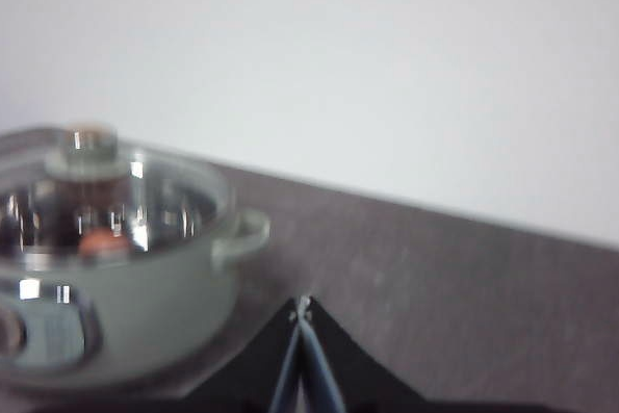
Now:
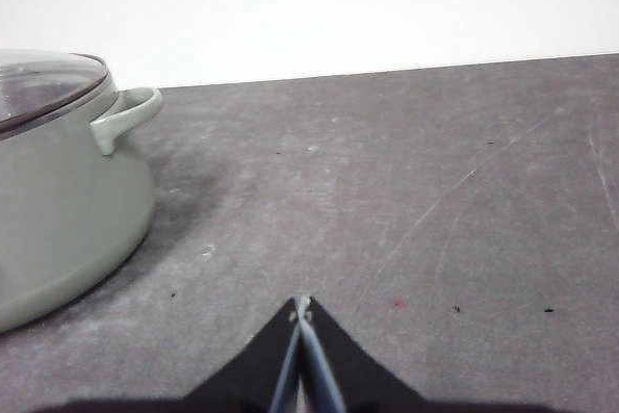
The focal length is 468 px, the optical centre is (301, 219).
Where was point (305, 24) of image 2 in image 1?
[398, 154]
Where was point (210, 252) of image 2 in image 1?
hidden
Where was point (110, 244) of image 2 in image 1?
[194, 341]
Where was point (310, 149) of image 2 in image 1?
[377, 277]
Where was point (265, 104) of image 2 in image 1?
[345, 216]
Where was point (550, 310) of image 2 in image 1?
out of view
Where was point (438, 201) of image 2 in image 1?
[482, 376]
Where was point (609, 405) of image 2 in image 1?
out of view
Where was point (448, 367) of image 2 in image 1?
out of view
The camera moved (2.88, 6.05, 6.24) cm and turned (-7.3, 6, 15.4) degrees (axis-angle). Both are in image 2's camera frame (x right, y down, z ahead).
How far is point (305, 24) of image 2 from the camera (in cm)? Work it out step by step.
Match in image 1: (398, 154)
Lens distortion: small
Without the rotation = (398, 154) rotated by (7.3, -6, -15.4) degrees = (321, 76)
Disparity in y = 76 - 24 = 52 px
Pixels from centre = 76 - 219 = -143 px
Depth = (focal length * move down - pixels from centre * move ahead) / disparity = (468 * 6.05 - (-143) * 6.24) / 52 = (2831.4 - (-892.32)) / 52 = 3723.72 / 52 = 71.6 cm
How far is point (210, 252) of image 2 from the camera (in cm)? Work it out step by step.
Match in image 1: hidden, so can't triangulate
Estimated depth ~ 38.0 cm
